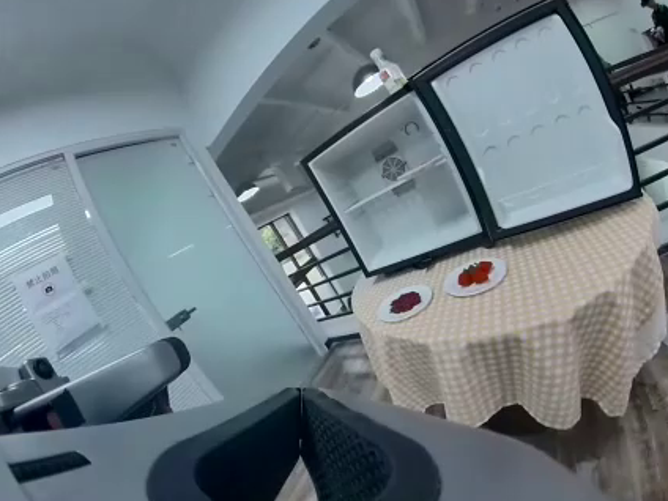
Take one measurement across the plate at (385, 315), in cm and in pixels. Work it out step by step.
True size ~ 15.6 cm
Edges: (380, 317), (431, 288)
Size in pixels = sqrt((431 - 380)**2 + (317 - 288)**2) = 59 px
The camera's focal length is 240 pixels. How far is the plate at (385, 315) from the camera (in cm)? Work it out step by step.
Distance from the camera = focal length * true size / size in pixels = 240 * 15.6 / 59 = 63.5 cm
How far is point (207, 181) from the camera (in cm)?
192.2
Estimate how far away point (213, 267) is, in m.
1.755
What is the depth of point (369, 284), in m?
0.882
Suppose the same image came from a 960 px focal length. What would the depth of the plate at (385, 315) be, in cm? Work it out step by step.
Distance from the camera = focal length * true size / size in pixels = 960 * 15.6 / 59 = 253.8 cm
